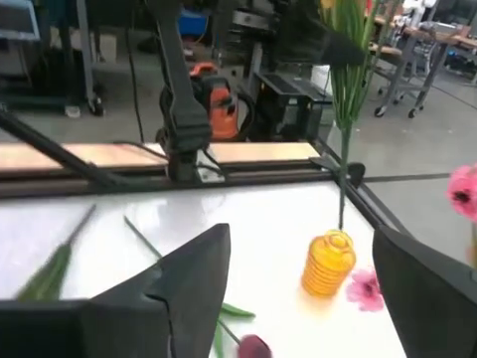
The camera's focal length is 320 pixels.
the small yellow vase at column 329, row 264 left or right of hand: right
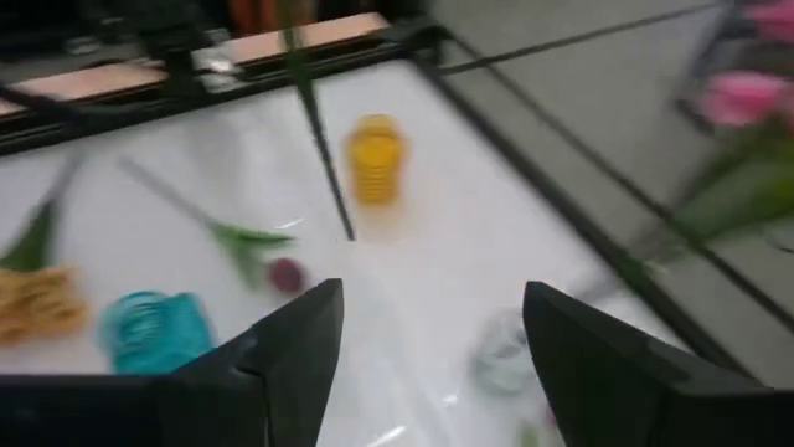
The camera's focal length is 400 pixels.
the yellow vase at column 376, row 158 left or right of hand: left
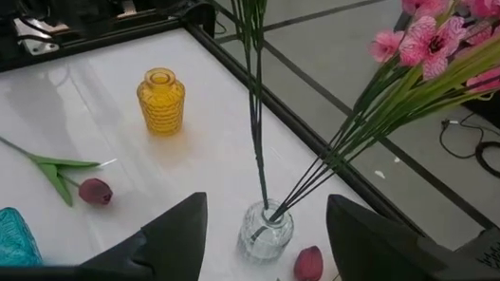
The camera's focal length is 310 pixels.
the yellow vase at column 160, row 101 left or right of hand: left
